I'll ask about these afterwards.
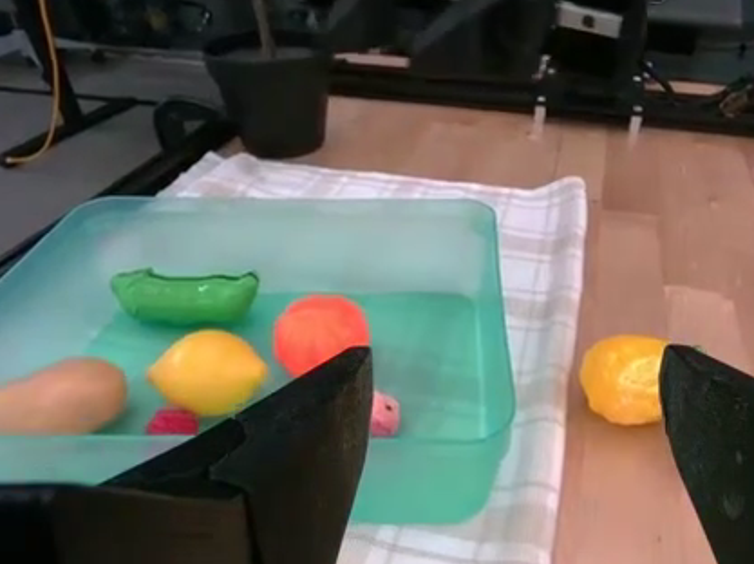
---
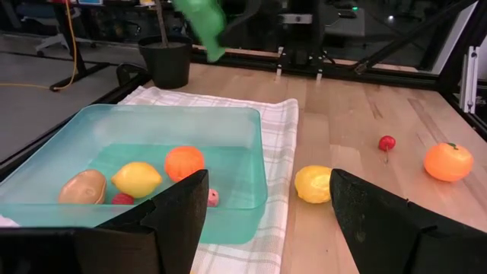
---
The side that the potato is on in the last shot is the left.
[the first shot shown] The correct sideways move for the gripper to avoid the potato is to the right.
